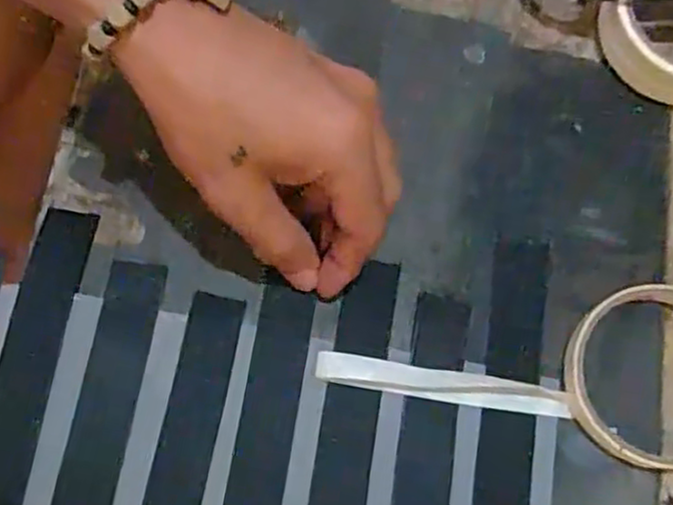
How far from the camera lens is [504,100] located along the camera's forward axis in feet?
1.229

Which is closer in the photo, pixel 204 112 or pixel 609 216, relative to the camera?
pixel 204 112

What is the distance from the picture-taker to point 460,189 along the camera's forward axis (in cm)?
35.8

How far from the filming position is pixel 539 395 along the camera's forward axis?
324mm

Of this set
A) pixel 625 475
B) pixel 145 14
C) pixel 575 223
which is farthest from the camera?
pixel 575 223

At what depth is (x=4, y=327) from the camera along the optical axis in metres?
0.318

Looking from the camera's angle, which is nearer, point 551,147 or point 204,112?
point 204,112

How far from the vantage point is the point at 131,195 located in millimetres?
342

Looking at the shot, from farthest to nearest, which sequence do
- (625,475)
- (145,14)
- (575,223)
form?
(575,223)
(625,475)
(145,14)

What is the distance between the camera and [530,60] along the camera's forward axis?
38.6cm

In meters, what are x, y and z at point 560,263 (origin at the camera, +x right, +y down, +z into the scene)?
(0.109, 0.007, 0.350)

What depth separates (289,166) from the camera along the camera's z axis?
0.882 feet

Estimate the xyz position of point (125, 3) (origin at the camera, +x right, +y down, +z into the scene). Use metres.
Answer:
(-0.074, -0.086, 0.249)

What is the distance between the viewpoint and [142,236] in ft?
1.096

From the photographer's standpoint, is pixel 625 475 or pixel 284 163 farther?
pixel 625 475

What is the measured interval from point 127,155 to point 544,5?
23.8 centimetres

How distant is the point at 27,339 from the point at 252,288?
0.108 m

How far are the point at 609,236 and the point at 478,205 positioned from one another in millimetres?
65

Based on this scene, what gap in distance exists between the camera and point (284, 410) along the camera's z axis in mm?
330

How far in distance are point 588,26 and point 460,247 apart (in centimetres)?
14.8

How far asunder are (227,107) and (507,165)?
0.164m

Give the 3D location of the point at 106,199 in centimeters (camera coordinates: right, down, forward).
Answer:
(-11.3, -2.5, 34.0)
